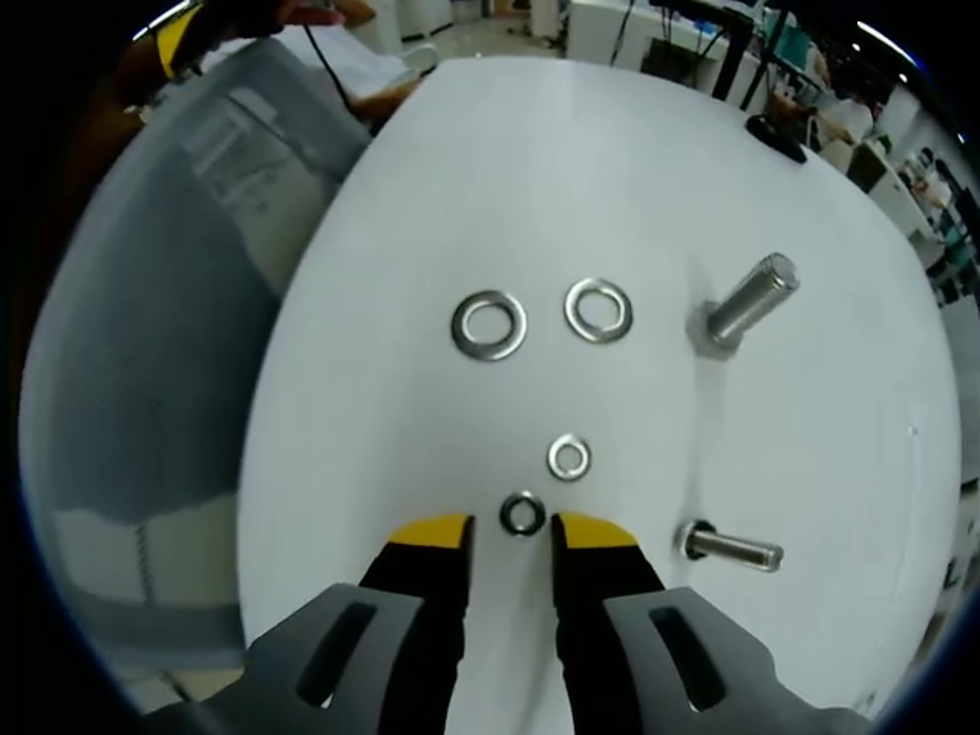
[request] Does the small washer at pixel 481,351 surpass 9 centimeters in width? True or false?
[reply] false
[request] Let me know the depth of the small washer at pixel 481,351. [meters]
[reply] 0.148 meters
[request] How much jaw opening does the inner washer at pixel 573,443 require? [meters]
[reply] 0.020 meters
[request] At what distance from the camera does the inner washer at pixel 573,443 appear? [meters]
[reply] 0.135 meters
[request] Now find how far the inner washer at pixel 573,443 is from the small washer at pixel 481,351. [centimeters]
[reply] 5.8 centimeters
